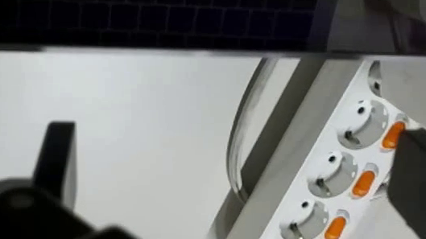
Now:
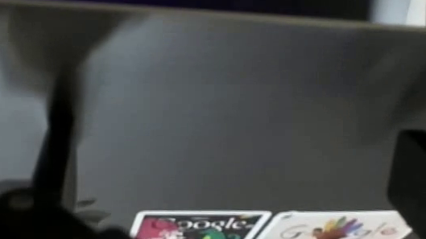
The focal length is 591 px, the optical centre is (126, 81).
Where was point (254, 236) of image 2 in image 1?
out of view
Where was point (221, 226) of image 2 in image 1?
out of view
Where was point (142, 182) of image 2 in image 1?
out of view
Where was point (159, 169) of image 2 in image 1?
out of view
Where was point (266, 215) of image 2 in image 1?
out of view
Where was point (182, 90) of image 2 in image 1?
out of view
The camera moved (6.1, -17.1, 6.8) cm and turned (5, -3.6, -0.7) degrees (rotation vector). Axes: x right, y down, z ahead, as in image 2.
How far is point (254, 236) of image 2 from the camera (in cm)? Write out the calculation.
Same point in image 1: out of view, so can't triangulate
Depth ≈ 21.2 cm
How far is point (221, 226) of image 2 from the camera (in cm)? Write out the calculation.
Same point in image 1: out of view, so can't triangulate
Depth ≈ 20.3 cm
